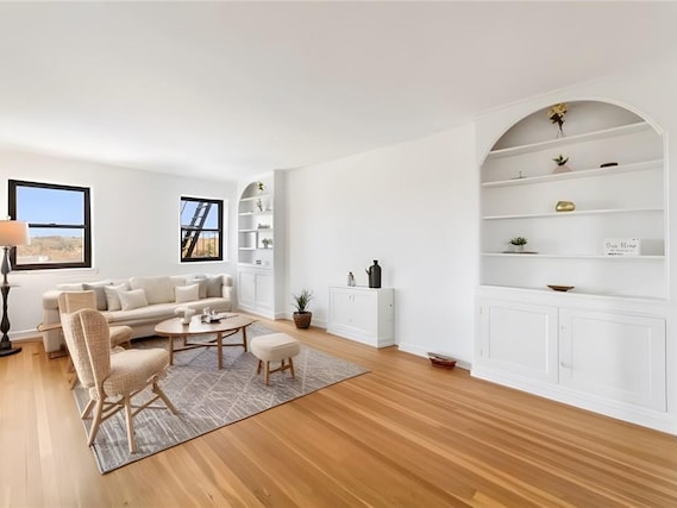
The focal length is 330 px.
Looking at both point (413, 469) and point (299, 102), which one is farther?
point (299, 102)

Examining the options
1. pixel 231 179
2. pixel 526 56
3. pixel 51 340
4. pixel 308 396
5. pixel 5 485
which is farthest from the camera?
pixel 231 179

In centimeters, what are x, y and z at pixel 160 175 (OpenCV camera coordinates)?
(-329, -144, 600)

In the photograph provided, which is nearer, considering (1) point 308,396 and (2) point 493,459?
(2) point 493,459

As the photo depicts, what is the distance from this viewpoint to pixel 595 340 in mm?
2811

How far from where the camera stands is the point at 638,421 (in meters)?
2.61

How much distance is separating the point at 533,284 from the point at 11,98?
521 cm

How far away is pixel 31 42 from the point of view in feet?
6.85

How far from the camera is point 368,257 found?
493 centimetres

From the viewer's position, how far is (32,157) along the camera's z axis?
4685 mm

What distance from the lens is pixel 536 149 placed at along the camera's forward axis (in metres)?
3.38

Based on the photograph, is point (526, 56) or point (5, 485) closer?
point (5, 485)

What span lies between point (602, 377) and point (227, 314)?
13.0ft

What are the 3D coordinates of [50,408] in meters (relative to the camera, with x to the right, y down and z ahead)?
(-2.41, 1.29, 2.69)

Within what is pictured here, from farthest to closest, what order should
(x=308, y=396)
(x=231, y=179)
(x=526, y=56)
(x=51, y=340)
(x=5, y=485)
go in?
(x=231, y=179), (x=51, y=340), (x=308, y=396), (x=526, y=56), (x=5, y=485)

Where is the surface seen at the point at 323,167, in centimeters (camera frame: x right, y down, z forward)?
(-27, -146, 559)

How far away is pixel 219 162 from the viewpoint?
5347 millimetres

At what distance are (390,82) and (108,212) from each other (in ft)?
16.6

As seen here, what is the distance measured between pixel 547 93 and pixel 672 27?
0.90 metres

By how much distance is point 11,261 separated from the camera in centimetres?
459

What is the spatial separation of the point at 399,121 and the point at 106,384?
11.7ft

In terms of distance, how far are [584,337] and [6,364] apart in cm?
591

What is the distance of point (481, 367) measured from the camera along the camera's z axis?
348 centimetres
